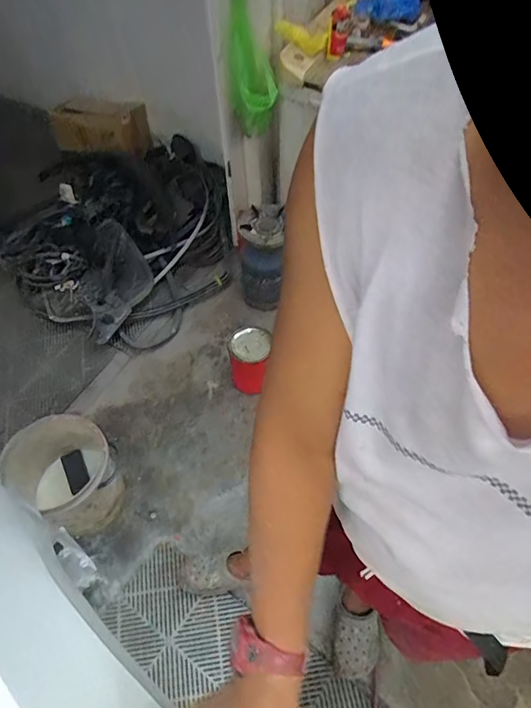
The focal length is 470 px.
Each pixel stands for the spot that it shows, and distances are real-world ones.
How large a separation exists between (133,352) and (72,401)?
0.30 meters

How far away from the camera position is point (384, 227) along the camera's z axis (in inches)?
10.24

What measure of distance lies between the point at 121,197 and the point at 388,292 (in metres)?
2.17

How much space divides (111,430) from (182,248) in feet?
2.90

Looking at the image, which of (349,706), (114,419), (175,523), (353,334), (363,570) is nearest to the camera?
(353,334)

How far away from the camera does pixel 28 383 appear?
1.76m

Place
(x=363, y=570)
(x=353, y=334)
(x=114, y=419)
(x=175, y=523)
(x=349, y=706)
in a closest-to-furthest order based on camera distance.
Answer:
1. (x=353, y=334)
2. (x=363, y=570)
3. (x=349, y=706)
4. (x=175, y=523)
5. (x=114, y=419)

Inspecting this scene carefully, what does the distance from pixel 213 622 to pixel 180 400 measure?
770 mm

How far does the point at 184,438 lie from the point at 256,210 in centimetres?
88.8

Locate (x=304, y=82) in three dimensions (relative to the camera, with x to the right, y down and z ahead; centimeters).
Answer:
(11.9, -83.5, 151.7)

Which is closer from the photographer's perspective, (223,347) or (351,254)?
(351,254)

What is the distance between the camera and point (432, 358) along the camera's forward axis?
0.896 feet

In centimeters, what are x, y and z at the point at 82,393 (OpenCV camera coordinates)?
(-68.7, 14.9, 172.8)

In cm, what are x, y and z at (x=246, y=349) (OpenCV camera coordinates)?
(-6.7, -1.1, 161.8)

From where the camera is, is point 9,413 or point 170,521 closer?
point 170,521

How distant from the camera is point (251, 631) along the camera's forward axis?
1.466 ft

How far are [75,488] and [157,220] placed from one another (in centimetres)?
129.7

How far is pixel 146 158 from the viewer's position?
2.49 metres

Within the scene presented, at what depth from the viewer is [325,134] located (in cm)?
26.8

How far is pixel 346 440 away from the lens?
39.6 centimetres

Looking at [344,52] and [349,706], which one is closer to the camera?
[349,706]

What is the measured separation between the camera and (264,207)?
72.27 inches

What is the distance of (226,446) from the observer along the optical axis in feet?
5.25
